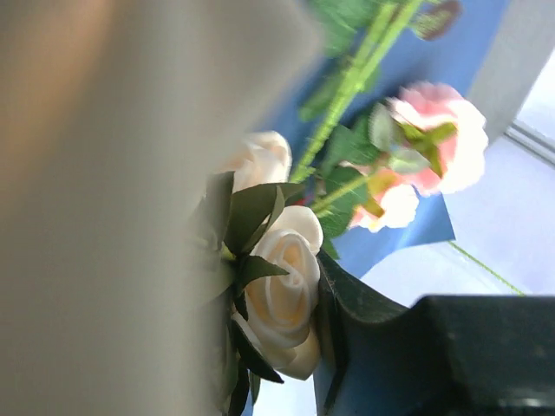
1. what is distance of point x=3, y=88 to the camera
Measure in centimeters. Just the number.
9.2
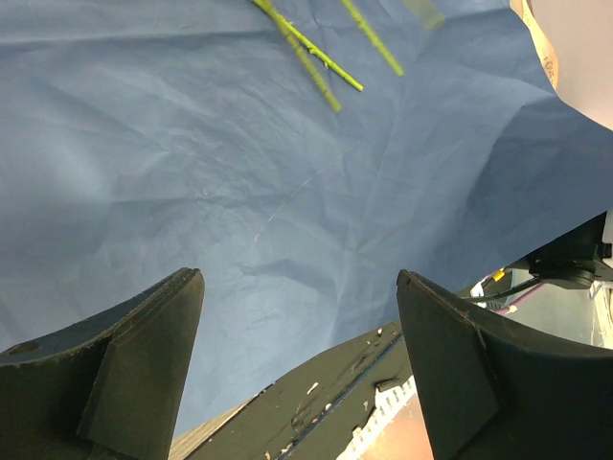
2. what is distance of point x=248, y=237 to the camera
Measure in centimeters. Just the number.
28.8
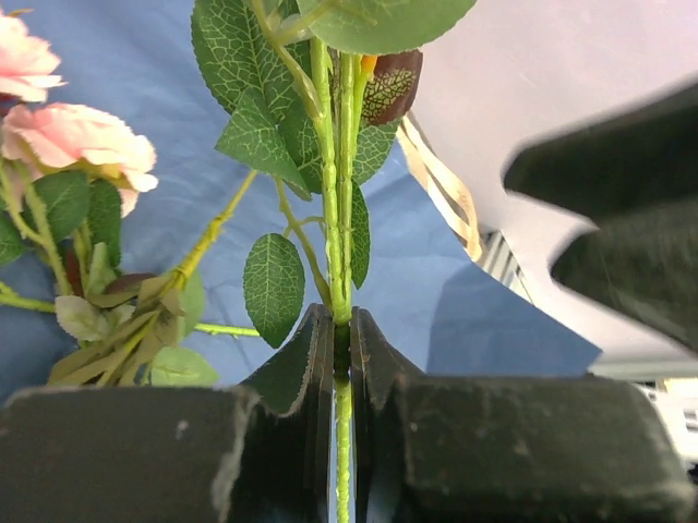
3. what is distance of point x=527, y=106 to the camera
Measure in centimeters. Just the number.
54.0
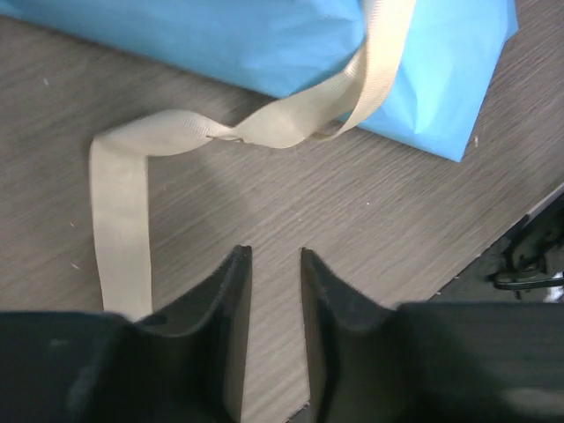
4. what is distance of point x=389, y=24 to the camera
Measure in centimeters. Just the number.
13.7
